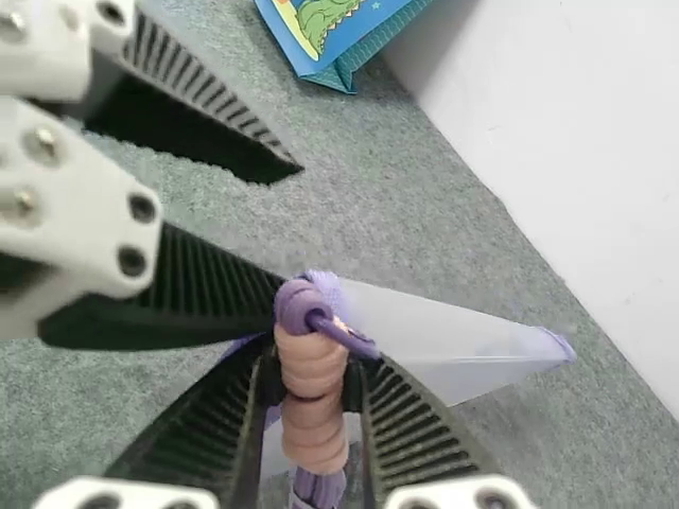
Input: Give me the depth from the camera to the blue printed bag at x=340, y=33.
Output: 50.3 centimeters.
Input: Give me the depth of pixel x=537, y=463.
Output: 35.1 centimeters.
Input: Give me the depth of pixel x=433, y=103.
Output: 59.2 centimeters.
